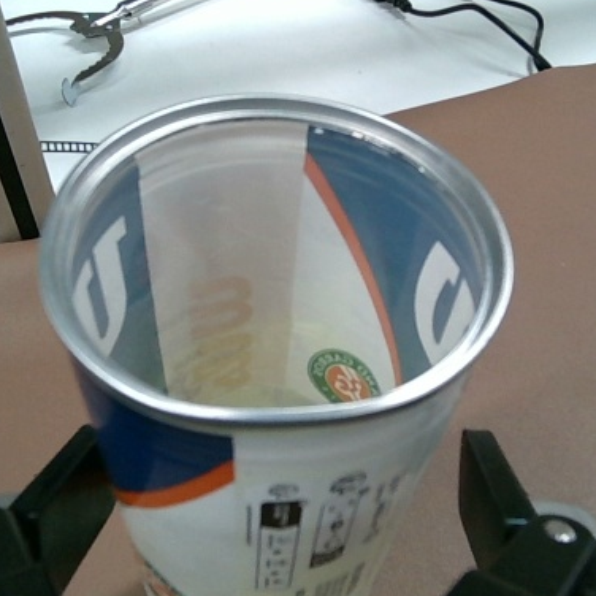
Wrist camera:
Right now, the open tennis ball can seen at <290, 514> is 3 in from the gripper tips.
